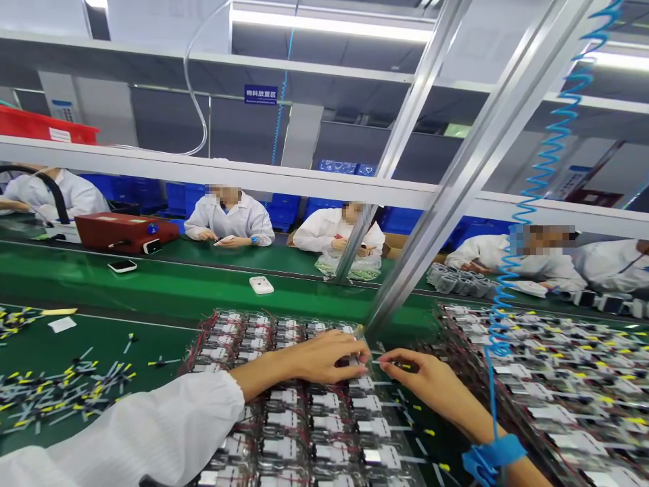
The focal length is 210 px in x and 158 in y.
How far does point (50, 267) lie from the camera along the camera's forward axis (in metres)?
0.790

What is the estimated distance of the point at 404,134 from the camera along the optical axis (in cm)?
60.2

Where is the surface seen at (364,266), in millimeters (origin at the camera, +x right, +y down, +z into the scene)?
(170, 136, 989)

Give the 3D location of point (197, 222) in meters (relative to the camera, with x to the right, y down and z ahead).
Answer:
(-0.707, -0.159, 1.085)

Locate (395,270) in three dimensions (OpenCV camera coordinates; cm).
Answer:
(13.2, 7.0, 43.9)

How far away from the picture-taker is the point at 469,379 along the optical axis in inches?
15.45

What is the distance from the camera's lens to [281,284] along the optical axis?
2.459 feet

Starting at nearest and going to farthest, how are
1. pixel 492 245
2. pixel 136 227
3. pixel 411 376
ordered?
1. pixel 411 376
2. pixel 136 227
3. pixel 492 245

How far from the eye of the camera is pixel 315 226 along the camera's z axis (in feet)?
3.735

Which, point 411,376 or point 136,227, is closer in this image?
point 411,376

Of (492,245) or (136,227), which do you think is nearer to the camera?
(136,227)

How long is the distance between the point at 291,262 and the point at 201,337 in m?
0.751

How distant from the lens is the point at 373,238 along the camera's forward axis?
1.229 m

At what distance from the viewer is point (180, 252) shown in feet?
2.924

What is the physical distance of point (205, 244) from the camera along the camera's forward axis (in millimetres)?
1015

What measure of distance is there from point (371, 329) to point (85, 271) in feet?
4.165

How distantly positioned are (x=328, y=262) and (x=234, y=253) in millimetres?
500

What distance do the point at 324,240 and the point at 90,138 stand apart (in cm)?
89.9

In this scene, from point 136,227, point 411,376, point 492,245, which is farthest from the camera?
point 492,245

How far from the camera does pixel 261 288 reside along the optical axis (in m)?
0.684

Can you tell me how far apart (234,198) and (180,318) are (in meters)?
0.768

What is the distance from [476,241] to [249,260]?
1.385 m
